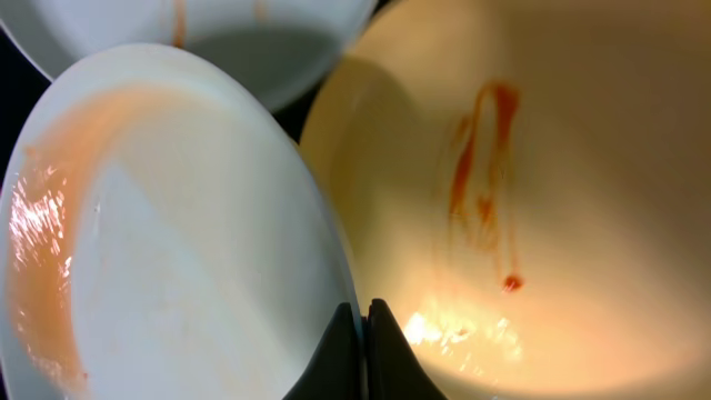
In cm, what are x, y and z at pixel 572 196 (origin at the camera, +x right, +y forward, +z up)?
(9.1, 14.7, 0.1)

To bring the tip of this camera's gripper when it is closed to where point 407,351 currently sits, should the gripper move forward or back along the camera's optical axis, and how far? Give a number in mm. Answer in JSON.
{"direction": "back", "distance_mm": 28}

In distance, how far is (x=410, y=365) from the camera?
0.062 meters

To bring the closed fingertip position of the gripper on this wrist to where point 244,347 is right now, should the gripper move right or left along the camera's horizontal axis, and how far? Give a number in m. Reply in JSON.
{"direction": "left", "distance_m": 0.038}

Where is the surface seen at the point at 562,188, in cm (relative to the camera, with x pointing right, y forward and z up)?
(8.7, 14.8, 0.4)

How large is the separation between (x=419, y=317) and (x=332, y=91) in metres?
0.106

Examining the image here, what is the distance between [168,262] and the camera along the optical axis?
0.140 metres

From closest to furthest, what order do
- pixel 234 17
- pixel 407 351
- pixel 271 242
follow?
pixel 407 351 → pixel 271 242 → pixel 234 17

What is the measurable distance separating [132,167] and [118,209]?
2.0 centimetres

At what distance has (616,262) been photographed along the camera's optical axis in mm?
144

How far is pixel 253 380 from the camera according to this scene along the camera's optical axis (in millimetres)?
126

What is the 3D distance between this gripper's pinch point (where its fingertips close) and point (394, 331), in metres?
0.023

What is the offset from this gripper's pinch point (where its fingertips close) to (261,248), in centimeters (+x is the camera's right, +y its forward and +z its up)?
(-3.1, 3.1, 1.8)

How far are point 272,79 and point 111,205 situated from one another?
0.090m

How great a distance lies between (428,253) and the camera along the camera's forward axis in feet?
0.526

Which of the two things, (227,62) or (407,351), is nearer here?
(407,351)

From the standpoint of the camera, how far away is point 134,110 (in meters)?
0.136

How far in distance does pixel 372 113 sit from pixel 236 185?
68 millimetres

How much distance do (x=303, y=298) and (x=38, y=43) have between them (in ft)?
0.703

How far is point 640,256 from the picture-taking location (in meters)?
0.142

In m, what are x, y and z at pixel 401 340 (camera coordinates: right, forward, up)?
(0.010, 0.071, -0.028)

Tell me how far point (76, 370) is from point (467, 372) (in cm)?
16.8

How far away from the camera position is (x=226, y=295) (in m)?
0.132

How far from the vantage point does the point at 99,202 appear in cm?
15.1

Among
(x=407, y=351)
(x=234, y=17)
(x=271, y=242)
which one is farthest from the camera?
(x=234, y=17)

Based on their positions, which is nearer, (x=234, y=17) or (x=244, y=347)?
(x=244, y=347)

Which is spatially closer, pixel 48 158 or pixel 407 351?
pixel 407 351
